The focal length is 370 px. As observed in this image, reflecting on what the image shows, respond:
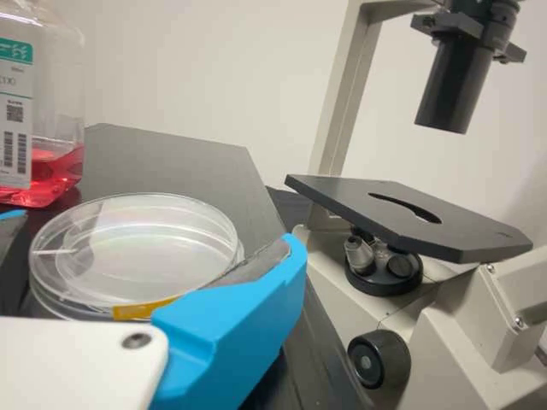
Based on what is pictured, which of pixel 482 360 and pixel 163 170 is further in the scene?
pixel 163 170

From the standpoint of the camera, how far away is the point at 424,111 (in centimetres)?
37.4

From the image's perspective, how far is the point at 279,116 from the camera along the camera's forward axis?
935mm

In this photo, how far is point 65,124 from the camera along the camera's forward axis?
27.9cm

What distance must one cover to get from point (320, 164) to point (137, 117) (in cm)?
60.0

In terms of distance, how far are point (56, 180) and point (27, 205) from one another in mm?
26

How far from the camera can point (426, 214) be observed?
40.6 cm

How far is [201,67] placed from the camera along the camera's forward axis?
0.89 meters

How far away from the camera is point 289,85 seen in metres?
0.91

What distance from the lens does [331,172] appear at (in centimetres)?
51.3

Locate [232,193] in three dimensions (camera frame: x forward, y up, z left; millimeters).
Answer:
(404, 12, 46)

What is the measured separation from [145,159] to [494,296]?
404 mm

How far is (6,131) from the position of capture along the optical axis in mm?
246

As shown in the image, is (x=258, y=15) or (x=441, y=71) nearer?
(x=441, y=71)

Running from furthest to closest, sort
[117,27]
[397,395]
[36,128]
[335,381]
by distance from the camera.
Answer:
[117,27] > [397,395] > [36,128] > [335,381]

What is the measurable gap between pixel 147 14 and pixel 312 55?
0.39 metres

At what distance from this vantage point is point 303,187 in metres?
0.41

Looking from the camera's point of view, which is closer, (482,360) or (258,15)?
(482,360)

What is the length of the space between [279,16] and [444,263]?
2.278ft

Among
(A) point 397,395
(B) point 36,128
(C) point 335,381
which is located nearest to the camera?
(C) point 335,381

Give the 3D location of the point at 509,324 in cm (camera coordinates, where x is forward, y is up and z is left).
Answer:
(28.8, -9.2, -18.0)

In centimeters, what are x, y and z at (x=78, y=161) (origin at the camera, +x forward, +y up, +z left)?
(31.3, 3.6, 16.3)

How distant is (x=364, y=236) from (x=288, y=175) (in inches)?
4.37
